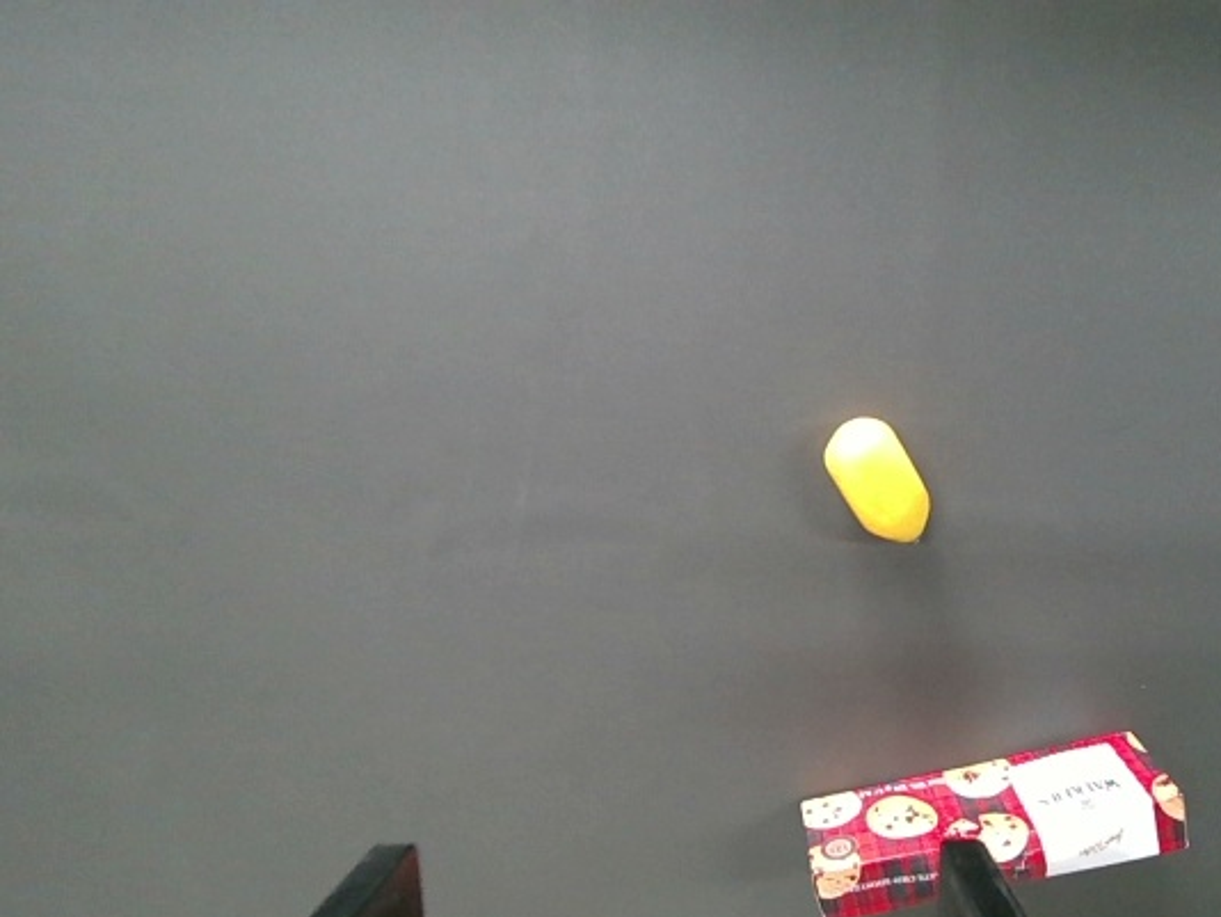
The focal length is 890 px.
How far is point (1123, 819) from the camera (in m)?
0.55
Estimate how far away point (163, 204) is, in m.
0.54
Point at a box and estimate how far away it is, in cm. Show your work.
Pixel: (1080, 806)
Edge pixels: (811, 862), (1175, 785)
Apparent size = √((1175 - 811)² + (862 - 785)²) = 372 px
Physical size ≈ 24.0 cm
Distance = focal length × physical size / apparent size = 890 × 24.0 / 372 = 57.4 cm
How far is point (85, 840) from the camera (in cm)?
64.1
